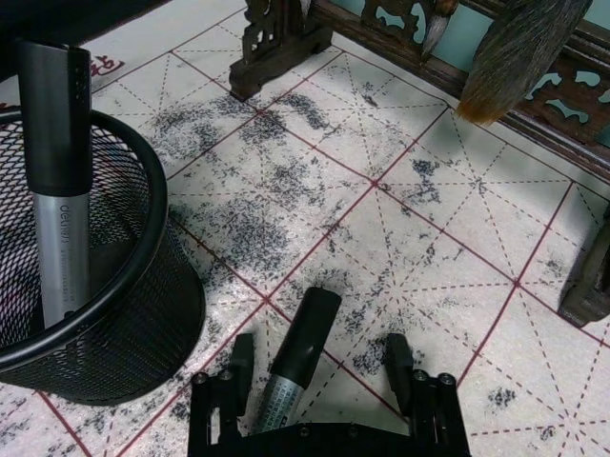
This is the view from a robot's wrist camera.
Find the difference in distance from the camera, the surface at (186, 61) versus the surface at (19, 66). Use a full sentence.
The front-to-back separation from the surface at (19, 66) back to the surface at (186, 61) is 7.2 in.
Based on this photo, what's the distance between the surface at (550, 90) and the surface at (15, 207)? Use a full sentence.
The straight-line distance between the surface at (550, 90) and the surface at (15, 207) is 10.5 in.
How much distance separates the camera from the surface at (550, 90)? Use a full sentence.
From the viewpoint of this photo, the surface at (550, 90) is 7.0 in away.
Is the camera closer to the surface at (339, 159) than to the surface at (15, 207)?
no
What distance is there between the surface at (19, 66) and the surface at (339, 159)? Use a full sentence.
Between the surface at (19, 66) and the surface at (339, 159), the distance is 6.9 in.
